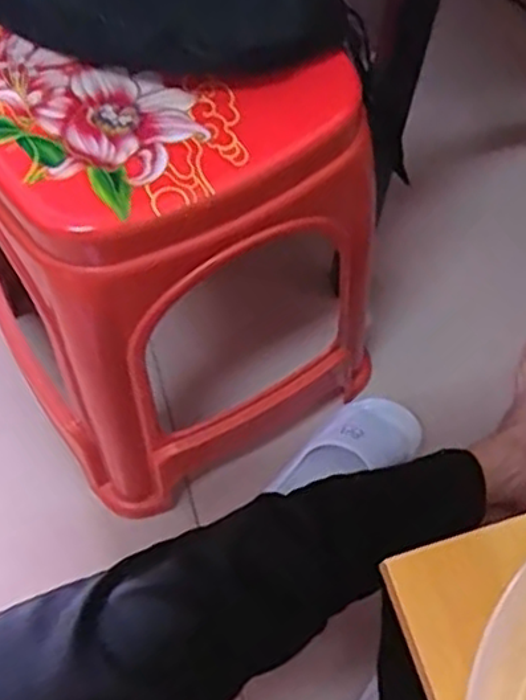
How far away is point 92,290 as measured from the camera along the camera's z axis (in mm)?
573

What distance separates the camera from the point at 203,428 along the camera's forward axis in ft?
2.57

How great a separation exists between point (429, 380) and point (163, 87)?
1.789ft

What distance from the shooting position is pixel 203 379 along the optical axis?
99.3 centimetres

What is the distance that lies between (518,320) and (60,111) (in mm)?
682

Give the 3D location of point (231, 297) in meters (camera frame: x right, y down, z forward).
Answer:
(-0.037, -0.062, 0.955)

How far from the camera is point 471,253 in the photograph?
43.31 inches

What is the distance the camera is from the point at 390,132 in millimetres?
728

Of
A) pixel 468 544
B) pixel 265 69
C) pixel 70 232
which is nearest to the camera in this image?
pixel 468 544

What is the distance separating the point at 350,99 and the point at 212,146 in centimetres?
10.6

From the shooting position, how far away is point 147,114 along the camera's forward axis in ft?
1.86

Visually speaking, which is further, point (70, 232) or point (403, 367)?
point (403, 367)

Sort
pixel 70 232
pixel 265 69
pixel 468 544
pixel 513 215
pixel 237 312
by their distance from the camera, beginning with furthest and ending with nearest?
pixel 513 215
pixel 237 312
pixel 265 69
pixel 70 232
pixel 468 544

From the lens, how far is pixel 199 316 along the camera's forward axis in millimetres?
958

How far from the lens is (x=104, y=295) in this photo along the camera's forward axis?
1.891 feet

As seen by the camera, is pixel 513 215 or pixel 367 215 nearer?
pixel 367 215

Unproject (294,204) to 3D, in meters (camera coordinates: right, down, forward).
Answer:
(0.023, -0.106, 0.594)

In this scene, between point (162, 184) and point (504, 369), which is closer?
point (162, 184)

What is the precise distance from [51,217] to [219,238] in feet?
0.37

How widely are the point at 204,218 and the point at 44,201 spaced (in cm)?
10.6

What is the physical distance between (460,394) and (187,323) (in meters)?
0.34

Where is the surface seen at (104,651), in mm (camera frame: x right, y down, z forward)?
(-98, 187, 498)

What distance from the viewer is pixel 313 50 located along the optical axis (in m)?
0.59
